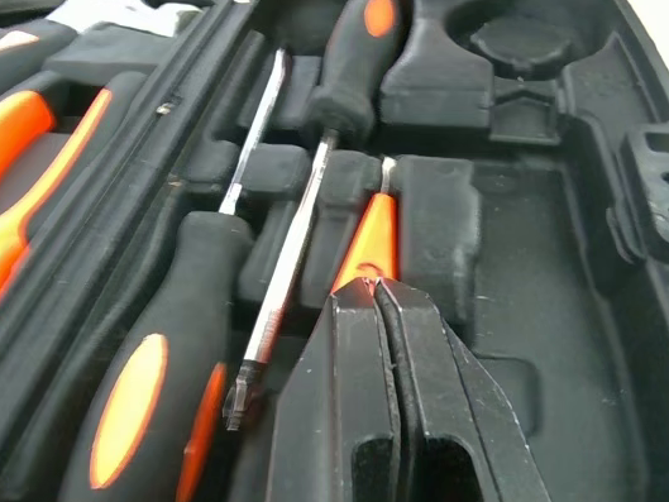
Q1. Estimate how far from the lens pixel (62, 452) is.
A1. Around 9.5 centimetres

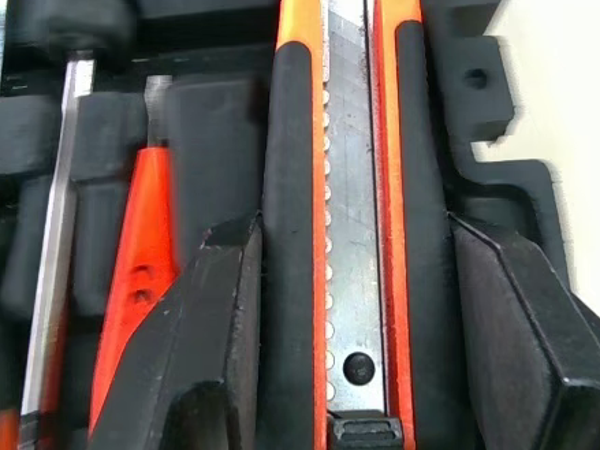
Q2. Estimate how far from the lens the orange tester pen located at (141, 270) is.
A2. Around 10.6 centimetres

